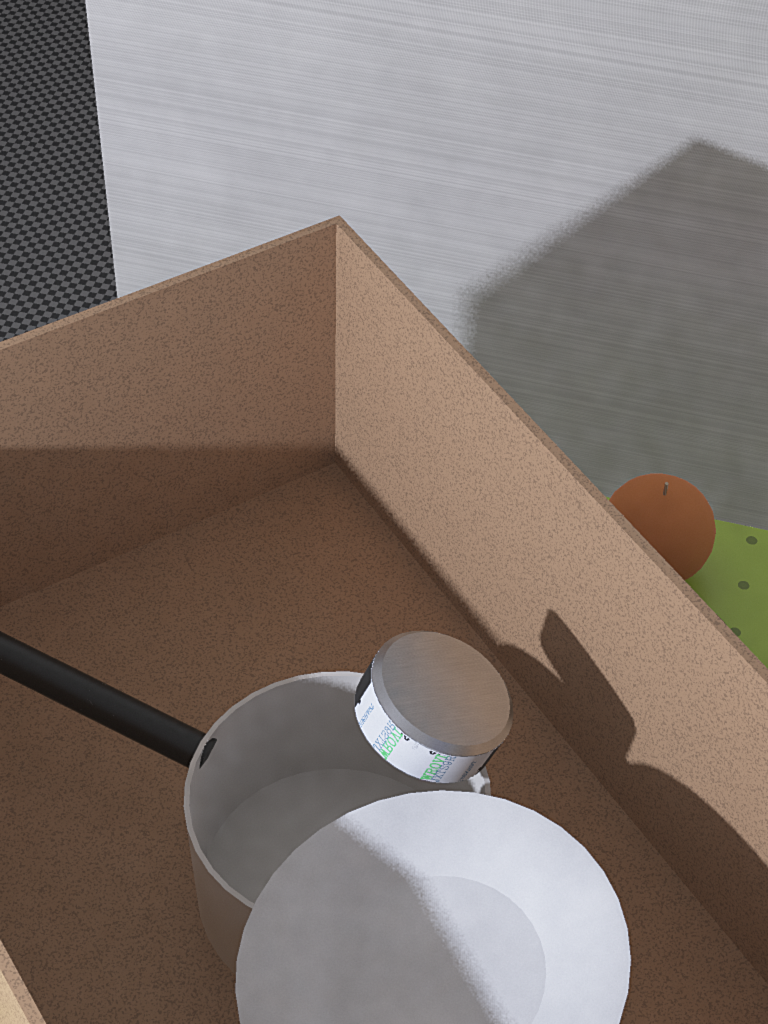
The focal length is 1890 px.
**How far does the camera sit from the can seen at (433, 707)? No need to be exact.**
103 cm

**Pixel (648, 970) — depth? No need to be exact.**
108 cm

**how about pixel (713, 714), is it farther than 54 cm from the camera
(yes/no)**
yes

